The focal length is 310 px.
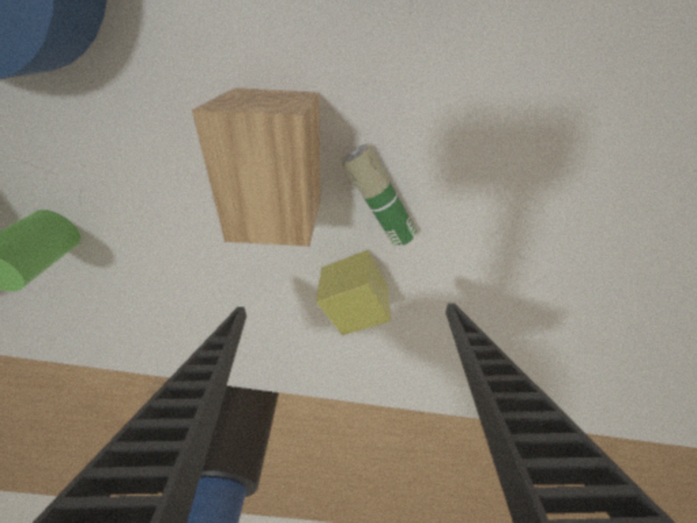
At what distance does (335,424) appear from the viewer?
2.033 metres

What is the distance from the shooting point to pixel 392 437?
6.987 feet

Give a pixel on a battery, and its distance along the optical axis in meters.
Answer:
(379, 195), 0.137 meters

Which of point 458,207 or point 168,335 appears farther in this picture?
point 168,335

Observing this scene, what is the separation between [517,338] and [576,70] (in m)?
0.163

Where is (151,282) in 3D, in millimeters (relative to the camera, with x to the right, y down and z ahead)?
(-124, 13, 193)

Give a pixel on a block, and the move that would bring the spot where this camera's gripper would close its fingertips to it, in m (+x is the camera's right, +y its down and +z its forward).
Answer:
(354, 293), offset (0.004, -0.007, 0.006)

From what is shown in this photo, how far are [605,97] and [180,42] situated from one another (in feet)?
0.548

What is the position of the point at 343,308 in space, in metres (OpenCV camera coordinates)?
(-0.002, 0.024, 0.159)

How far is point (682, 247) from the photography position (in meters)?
0.165

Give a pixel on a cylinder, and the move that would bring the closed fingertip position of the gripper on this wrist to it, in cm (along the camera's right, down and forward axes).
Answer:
(34, 247), offset (-15.1, -3.0, 0.3)

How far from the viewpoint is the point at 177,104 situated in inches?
5.10

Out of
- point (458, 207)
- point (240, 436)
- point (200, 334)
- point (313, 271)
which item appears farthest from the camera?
point (240, 436)

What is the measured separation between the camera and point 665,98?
0.401 feet

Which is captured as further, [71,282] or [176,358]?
[176,358]

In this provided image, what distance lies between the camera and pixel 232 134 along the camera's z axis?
0.315 ft

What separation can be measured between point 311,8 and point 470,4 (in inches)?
2.19

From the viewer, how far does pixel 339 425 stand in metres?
2.043

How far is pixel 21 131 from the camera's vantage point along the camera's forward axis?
0.455 ft

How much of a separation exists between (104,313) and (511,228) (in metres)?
0.266
